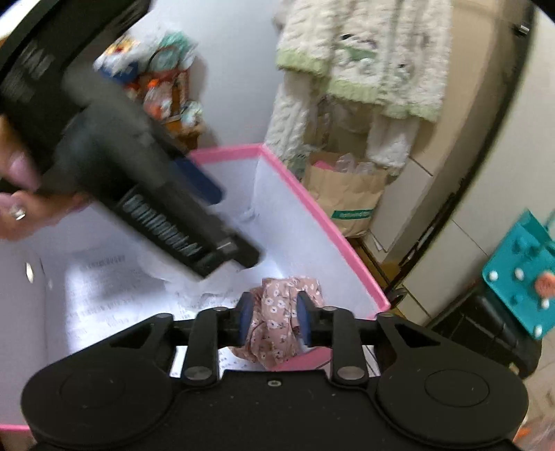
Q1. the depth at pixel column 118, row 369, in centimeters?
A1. 5.1

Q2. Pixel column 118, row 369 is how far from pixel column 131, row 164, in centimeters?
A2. 6.8

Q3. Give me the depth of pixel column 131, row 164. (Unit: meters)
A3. 0.080

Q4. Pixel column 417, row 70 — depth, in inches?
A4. 23.4

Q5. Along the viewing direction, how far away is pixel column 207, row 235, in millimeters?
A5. 104

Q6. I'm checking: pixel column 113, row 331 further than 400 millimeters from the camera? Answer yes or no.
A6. no

